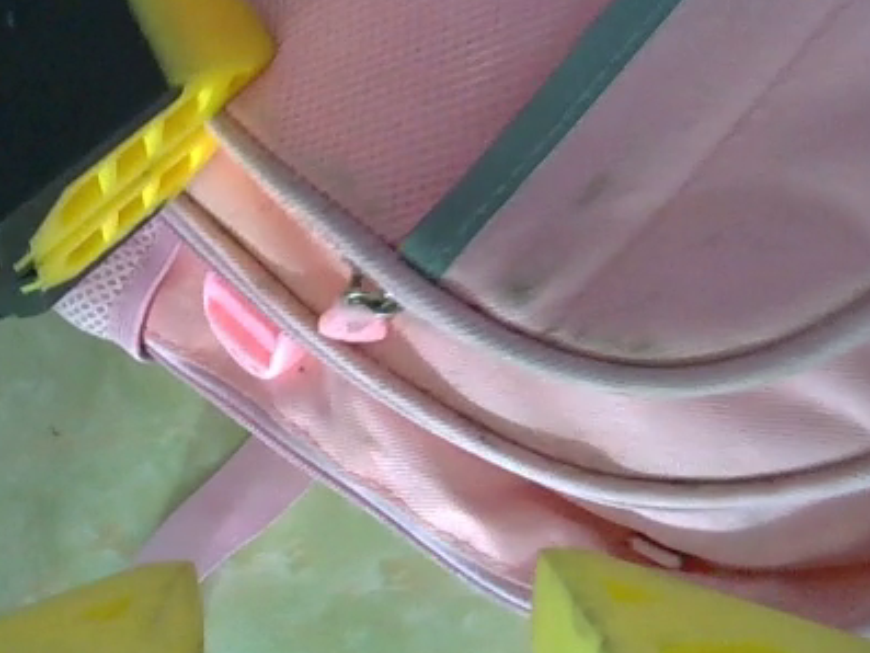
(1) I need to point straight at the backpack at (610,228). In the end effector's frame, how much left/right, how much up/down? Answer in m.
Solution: You'd move 0.039 meters to the right and 0.021 meters up.
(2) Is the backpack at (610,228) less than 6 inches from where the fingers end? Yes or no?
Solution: yes
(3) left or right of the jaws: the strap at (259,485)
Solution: It's left for the strap at (259,485).
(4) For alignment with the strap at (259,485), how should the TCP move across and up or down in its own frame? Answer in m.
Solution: To line the gripper up with the strap at (259,485) in its own frame, it should move 0.029 meters to the left and 0.097 meters down.
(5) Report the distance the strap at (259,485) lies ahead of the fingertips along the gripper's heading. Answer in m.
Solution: Close to 0.137 meters.
